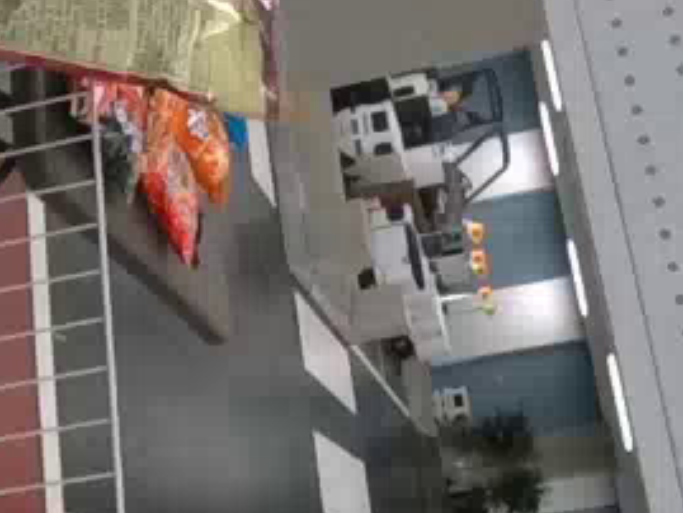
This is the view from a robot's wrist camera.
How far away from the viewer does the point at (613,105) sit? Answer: approx. 494 mm
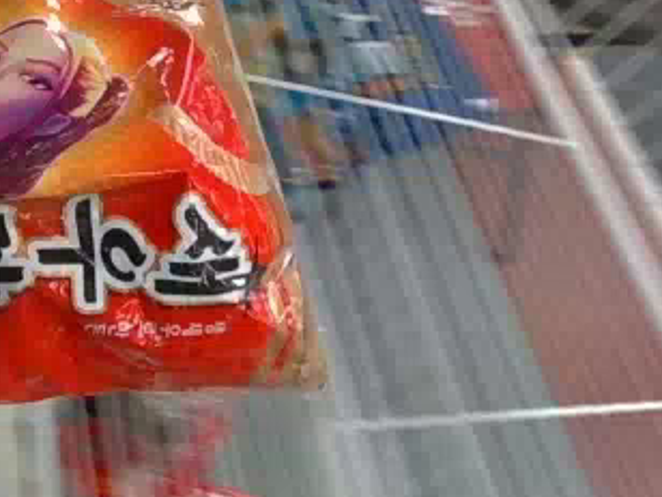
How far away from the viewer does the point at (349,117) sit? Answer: approx. 540 mm
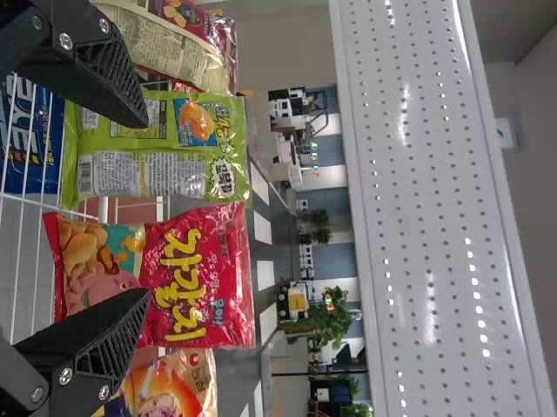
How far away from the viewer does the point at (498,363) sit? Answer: approx. 386 mm
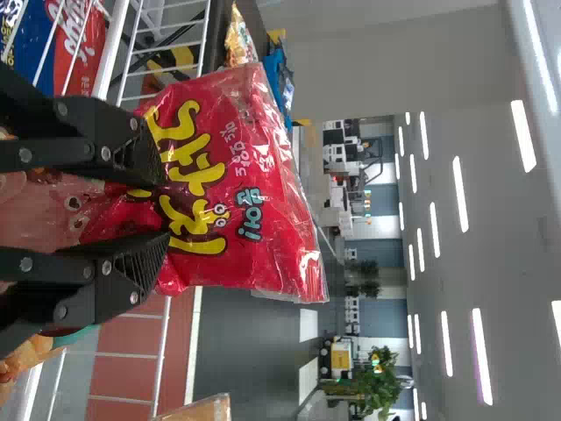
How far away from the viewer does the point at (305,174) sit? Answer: approx. 6149 mm
